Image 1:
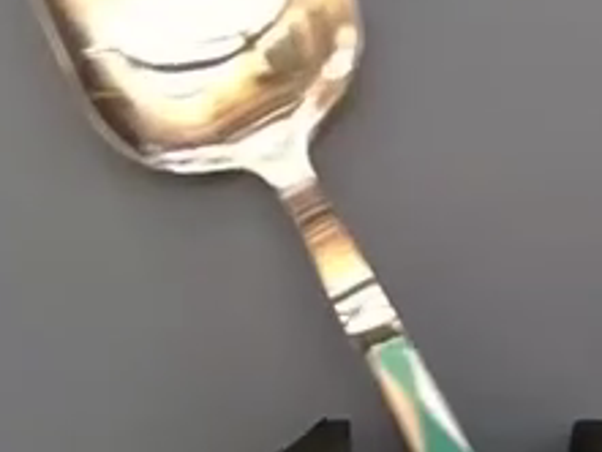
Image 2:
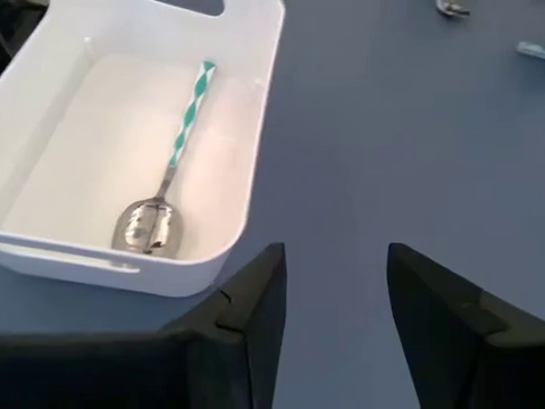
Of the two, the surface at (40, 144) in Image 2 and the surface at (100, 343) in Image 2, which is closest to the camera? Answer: The surface at (100, 343) in Image 2.
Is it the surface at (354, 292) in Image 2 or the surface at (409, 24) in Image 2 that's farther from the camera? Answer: The surface at (409, 24) in Image 2.
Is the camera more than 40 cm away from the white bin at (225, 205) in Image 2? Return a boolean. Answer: False
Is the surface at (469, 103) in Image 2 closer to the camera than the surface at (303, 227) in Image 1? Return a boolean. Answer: False
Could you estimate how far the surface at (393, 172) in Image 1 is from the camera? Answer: 10.8 cm.
